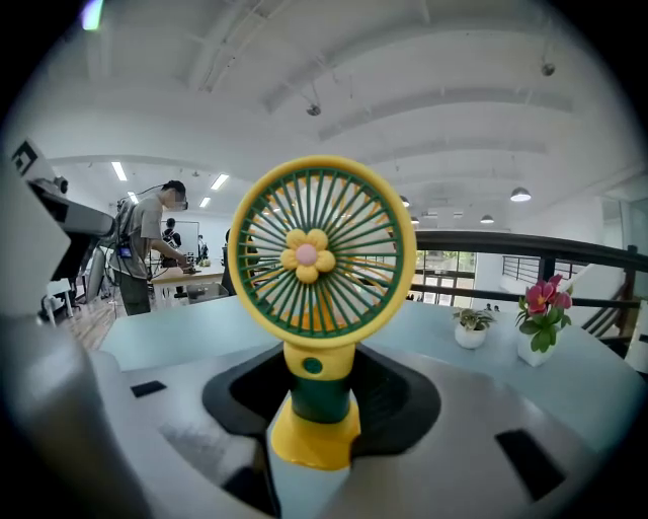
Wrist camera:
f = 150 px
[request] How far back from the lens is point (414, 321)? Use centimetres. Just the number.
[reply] 36.5
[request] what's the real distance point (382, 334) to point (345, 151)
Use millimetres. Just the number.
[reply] 4187
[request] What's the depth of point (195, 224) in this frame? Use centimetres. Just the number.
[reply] 295.2
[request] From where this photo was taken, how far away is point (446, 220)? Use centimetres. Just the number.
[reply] 430.8
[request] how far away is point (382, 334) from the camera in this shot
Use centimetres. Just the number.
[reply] 32.4
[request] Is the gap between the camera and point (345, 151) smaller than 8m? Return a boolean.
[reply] True
